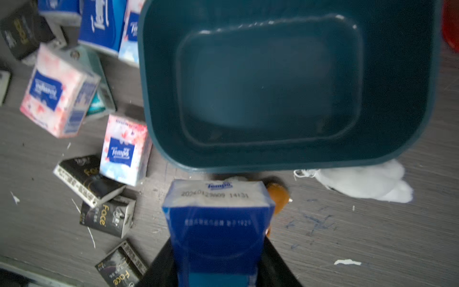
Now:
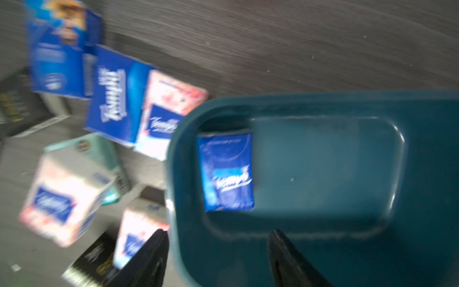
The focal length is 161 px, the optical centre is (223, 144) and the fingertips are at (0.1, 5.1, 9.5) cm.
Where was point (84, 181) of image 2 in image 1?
[70, 66]
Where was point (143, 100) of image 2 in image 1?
[125, 12]
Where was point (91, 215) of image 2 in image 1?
[79, 113]
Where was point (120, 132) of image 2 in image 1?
[106, 40]
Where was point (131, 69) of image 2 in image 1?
out of view
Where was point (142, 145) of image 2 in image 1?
[124, 51]
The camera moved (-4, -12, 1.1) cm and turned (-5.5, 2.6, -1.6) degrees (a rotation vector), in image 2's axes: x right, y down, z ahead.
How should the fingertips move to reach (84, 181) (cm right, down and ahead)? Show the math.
Match in image 1: (70, 66)
Lens distortion: small
Corrected for the turn = (70, 66) rotated by (5.5, -2.6, 1.6) degrees = (49, 37)
Shift in y = 37 - 181 = -144 px
Pixels from centre = 37 - 144 = -107 px
Depth = (focal length * move down - pixels from centre * move ahead) / shift = (161 * (-12) - (-107) * 1.1) / (-144) = (-1932 - (-117.7)) / (-144) = -1814.3 / (-144) = 12.6 cm
Right of the camera ≈ -10.9 cm
Down from the camera ≈ 2.7 cm
From the fingertips = (right, down, depth) - fingertips = (-10.9, 2.7, 12.6) - (0.1, 5.1, 9.5) = (-11.0, -2.4, 3.1) cm
Between the fingers? no
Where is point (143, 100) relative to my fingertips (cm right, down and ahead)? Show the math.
Match in image 1: (125, 12)
Lens distortion: small
Corrected for the turn = (125, 12) rotated by (5.5, -2.6, 1.6) degrees = (109, -24)
Shift in y = -24 - 100 = -124 px
Pixels from centre = -24 - 144 = -168 px
Depth = (focal length * move down - pixels from centre * move ahead) / shift = (161 * (-12) - (-168) * 1.1) / (-124) = (-1932 - (-184.8)) / (-124) = -1747.2 / (-124) = 14.1 cm
Right of the camera ≈ -7.0 cm
Down from the camera ≈ -3.6 cm
From the fingertips = (right, down, depth) - fingertips = (-7.0, -3.6, 14.1) - (0.1, 5.1, 9.5) = (-7.1, -8.7, 4.6) cm
Between the fingers? no
